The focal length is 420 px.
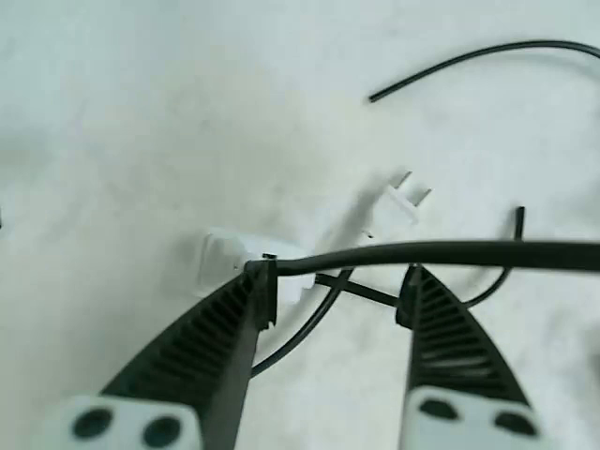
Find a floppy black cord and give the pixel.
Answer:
(488,251)

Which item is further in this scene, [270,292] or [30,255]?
[30,255]

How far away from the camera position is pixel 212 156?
0.208m

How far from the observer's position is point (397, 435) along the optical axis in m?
0.193

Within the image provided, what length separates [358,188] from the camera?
8.03 inches

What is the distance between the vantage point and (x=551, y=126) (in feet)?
0.665

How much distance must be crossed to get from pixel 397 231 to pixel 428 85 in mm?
73

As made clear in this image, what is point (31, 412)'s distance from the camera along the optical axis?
0.202m

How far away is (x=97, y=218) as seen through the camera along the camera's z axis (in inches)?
8.19

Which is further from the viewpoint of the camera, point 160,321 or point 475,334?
point 160,321

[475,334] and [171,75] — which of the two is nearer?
[475,334]

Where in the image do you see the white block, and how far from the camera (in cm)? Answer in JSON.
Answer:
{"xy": [223, 260], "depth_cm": 20.4}

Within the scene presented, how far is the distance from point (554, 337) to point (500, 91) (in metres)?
0.118

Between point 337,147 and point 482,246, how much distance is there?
12.7 centimetres

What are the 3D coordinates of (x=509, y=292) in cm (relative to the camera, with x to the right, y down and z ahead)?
(9.2, 3.1, 19.7)

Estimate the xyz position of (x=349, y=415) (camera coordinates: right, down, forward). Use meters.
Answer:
(0.018, 0.088, 0.195)

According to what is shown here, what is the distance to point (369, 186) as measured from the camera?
8.03 inches

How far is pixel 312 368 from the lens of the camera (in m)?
0.198

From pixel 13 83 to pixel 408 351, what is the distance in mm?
237
